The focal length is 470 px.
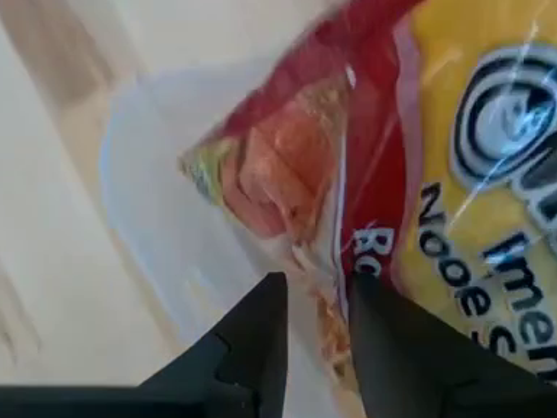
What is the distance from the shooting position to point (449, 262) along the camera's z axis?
8.7 centimetres

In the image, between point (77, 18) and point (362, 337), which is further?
point (77, 18)

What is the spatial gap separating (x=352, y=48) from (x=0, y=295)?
16.3 centimetres

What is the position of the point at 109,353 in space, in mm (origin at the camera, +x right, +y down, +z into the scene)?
(-65, 56, 178)

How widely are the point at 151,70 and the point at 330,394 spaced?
14.4cm

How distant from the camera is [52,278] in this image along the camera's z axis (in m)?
0.181

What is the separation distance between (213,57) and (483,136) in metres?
0.128

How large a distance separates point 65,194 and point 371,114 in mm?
136

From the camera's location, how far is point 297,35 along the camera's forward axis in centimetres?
18.5

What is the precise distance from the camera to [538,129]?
8.1 cm

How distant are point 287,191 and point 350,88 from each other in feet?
0.087

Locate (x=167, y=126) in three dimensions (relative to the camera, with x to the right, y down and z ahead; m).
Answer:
(-0.044, -0.032, 0.184)

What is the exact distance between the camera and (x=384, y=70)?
0.094 metres

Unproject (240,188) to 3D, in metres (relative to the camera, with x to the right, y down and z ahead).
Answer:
(-0.009, -0.005, 0.114)

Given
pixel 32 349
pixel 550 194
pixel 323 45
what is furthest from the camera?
pixel 32 349

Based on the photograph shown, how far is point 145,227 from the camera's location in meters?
0.181

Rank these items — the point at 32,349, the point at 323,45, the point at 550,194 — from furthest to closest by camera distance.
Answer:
the point at 32,349
the point at 323,45
the point at 550,194

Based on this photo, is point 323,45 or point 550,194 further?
point 323,45

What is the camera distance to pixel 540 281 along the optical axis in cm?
7.9

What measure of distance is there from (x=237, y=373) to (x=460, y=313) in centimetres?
4.4

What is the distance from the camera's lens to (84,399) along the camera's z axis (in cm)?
3.4

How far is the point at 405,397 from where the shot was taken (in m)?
0.077
